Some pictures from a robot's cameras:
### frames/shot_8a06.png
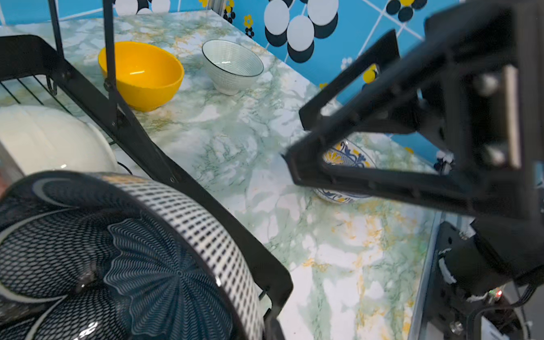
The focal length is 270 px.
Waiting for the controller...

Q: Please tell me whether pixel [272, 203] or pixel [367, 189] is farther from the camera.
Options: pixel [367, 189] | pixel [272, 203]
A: pixel [272, 203]
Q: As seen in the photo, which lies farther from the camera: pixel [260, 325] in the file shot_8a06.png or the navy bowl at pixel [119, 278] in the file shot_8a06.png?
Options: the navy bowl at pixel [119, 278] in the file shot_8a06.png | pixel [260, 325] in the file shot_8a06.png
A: the navy bowl at pixel [119, 278] in the file shot_8a06.png
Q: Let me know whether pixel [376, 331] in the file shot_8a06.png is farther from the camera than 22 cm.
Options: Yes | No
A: Yes
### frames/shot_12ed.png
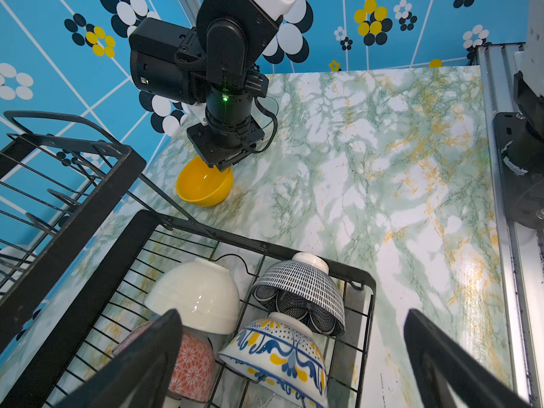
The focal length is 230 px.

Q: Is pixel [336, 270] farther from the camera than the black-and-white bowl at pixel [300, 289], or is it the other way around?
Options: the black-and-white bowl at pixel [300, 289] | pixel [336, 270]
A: pixel [336, 270]
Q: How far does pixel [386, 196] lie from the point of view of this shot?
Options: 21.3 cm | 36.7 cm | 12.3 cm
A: 36.7 cm
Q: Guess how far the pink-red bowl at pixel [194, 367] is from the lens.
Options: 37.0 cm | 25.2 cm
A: 25.2 cm
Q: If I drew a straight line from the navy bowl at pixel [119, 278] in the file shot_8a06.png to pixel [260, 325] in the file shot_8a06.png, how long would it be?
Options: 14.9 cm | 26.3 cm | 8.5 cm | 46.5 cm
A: 8.5 cm
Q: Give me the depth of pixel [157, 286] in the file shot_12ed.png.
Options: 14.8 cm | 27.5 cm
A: 27.5 cm
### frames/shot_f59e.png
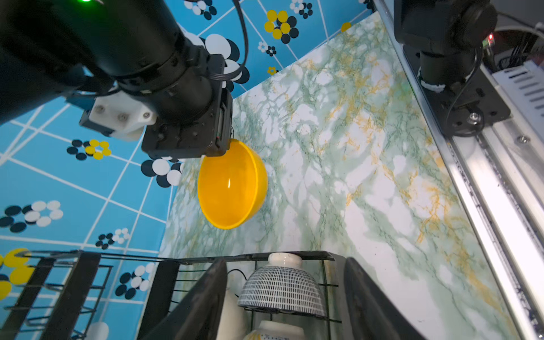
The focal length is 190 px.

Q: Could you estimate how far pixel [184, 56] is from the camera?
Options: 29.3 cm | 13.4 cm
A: 13.4 cm
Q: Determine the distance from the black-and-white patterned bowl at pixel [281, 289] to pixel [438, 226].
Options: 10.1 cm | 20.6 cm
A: 20.6 cm
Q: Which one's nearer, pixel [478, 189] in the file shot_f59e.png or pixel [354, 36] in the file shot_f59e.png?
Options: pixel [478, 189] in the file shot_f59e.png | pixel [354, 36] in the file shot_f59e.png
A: pixel [478, 189] in the file shot_f59e.png
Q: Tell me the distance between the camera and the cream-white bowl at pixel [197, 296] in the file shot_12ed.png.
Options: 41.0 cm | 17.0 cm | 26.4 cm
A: 26.4 cm
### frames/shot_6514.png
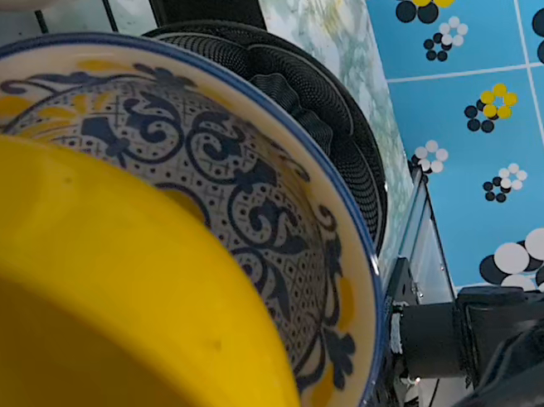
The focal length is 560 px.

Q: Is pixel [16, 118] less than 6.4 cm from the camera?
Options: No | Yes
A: No
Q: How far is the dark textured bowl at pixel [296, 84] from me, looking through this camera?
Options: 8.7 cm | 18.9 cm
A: 18.9 cm
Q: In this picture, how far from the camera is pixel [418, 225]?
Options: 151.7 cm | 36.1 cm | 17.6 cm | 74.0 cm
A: 74.0 cm
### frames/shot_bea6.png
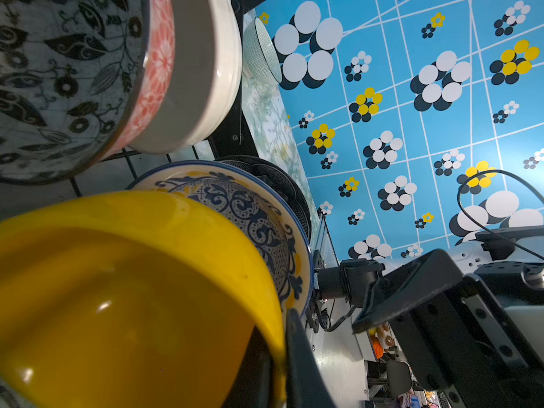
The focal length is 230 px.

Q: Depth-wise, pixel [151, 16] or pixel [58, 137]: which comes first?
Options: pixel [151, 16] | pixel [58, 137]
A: pixel [151, 16]
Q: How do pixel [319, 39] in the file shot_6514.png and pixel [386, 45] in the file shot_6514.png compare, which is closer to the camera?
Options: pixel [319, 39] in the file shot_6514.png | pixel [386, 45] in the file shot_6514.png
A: pixel [319, 39] in the file shot_6514.png
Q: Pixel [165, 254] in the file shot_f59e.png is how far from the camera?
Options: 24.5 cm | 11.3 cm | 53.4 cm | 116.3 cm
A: 53.4 cm
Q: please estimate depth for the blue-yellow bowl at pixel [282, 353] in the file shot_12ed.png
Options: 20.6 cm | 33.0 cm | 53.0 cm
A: 20.6 cm
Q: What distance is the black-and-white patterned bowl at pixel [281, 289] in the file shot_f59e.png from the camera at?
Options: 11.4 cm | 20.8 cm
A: 20.8 cm
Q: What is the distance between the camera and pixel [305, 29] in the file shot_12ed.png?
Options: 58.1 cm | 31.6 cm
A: 58.1 cm
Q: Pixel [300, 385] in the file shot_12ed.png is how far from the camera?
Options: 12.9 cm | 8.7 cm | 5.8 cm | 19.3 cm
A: 19.3 cm
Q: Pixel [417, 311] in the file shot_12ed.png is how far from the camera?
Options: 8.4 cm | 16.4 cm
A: 8.4 cm
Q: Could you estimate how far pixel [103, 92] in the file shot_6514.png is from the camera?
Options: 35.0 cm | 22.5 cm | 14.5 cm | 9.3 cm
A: 14.5 cm
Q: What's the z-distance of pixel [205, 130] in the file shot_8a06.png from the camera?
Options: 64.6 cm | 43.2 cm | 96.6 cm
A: 43.2 cm
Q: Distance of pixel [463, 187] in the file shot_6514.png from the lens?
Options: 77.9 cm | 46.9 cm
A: 77.9 cm
